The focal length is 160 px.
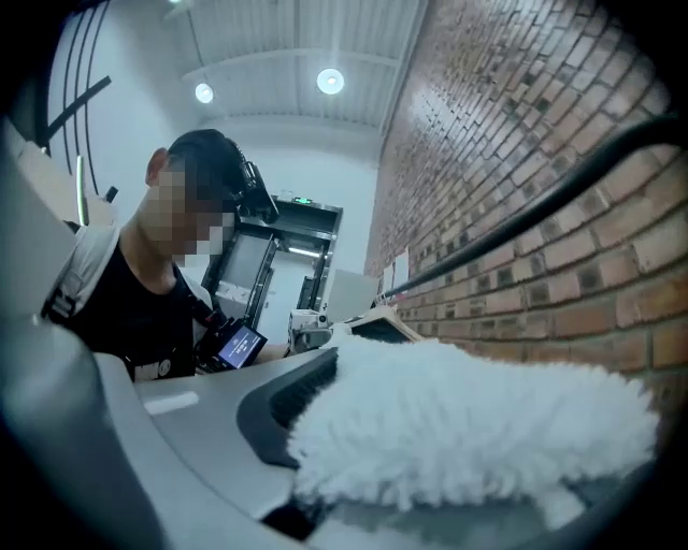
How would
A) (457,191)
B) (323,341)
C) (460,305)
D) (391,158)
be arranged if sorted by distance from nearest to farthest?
1. (323,341)
2. (460,305)
3. (457,191)
4. (391,158)

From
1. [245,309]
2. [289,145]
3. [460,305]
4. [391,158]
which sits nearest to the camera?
[460,305]

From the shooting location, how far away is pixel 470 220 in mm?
465

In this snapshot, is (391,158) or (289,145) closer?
(391,158)

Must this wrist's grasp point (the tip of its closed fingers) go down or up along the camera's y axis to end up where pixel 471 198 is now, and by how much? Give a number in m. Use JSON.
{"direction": "up", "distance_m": 0.313}

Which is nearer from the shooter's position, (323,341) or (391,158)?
(323,341)

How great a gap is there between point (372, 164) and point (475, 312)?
140.25 inches

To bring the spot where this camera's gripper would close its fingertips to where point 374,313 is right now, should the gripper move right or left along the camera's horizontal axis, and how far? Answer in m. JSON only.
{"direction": "right", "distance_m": 0.119}

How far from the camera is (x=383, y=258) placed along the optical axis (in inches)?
59.52

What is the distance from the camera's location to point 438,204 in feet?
2.274

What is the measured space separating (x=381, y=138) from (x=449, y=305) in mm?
4082

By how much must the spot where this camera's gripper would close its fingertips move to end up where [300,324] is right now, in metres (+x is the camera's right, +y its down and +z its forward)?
(-0.094, 0.069, 0.245)

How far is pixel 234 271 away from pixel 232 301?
20.54 inches

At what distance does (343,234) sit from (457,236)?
2179 mm

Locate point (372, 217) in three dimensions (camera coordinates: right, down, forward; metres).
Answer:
(0.463, -0.904, 2.634)

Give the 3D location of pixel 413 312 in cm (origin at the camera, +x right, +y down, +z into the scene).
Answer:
(33.3, 19.9, 74.3)

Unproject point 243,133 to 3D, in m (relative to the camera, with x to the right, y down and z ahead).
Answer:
(-2.818, -3.830, 3.262)

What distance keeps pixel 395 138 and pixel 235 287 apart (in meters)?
3.393

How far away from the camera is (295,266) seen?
351.6 centimetres

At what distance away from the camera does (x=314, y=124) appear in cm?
332.2

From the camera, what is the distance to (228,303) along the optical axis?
233.0 cm

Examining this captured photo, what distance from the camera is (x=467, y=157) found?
1.568 ft

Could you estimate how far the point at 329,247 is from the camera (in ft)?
8.354

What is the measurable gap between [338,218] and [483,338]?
2614mm

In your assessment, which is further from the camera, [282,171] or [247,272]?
[282,171]

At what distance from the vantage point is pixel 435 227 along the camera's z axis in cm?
68.8

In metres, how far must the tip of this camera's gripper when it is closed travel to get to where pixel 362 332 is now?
0.512
